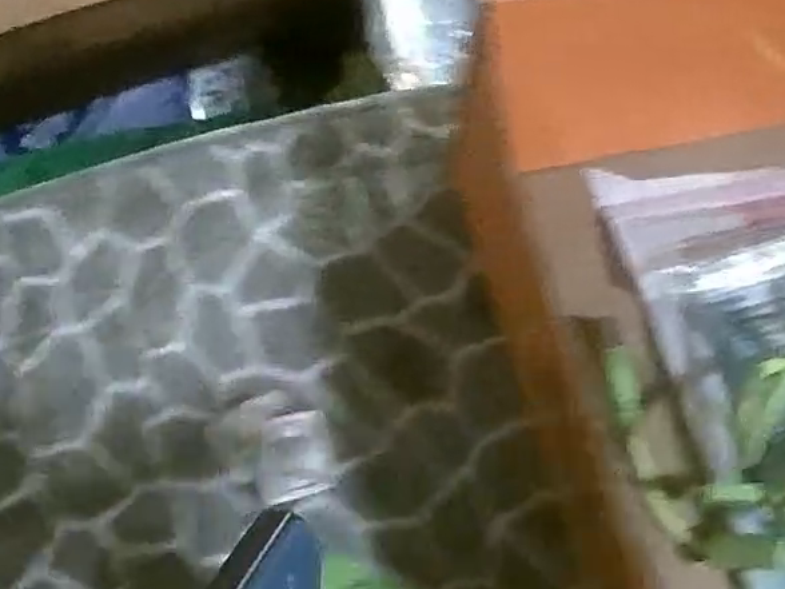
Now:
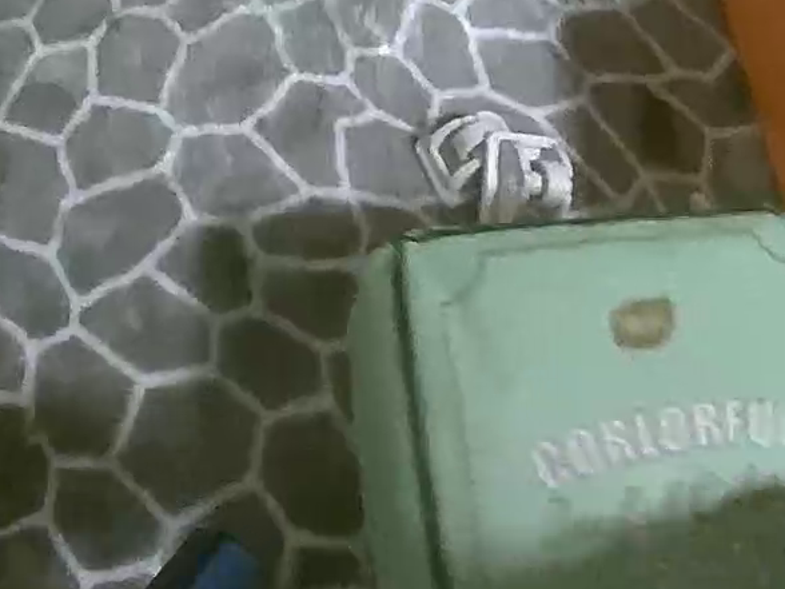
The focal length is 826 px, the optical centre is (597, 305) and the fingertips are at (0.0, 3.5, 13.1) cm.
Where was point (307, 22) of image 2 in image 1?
[112, 329]
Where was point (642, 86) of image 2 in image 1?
[389, 326]
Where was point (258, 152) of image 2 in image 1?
[92, 463]
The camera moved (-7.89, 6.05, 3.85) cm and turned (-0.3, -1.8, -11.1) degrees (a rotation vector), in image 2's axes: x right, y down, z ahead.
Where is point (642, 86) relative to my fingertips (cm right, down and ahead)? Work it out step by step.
In image 1: (389, 326)
Lens distortion: small
With the camera's turn undone = (389, 326) rotated by (0.3, 1.8, 11.1) degrees = (416, 284)
Disparity in x = 416 − 642 = -226 px
Pixels from centre = 416 − 597 = -181 px
Depth = (focal length × move right − pixels from centre × move ahead) ÷ disparity = (826 × (-7.89) − (-181) × 3.85) ÷ (-226) = (-6517.14 − (-696.85)) ÷ (-226) = -5820.29 ÷ (-226) = 25.8 cm
Right of the camera ≈ 1.5 cm
Down from the camera ≈ -7.0 cm
Offset = (right, down, depth) − fingertips = (1.5, -7.0, 25.8) − (0.0, 3.5, 13.1) = (1.5, -10.5, 12.7) cm
If I closed now, would that point be between the fingertips? no
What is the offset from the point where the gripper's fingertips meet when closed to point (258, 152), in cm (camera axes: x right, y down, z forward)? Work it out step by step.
In image 1: (92, 463)
Lens distortion: too large to triangulate
Depth by eye ≈ 20.9 cm
Right of the camera ≈ -9.2 cm
Down from the camera ≈ -4.2 cm
Offset = (right, down, depth) − fingertips = (-9.2, -4.2, 20.9) − (0.0, 3.5, 13.1) = (-9.2, -7.7, 7.8) cm
If I closed now, would that point be between the fingertips? no
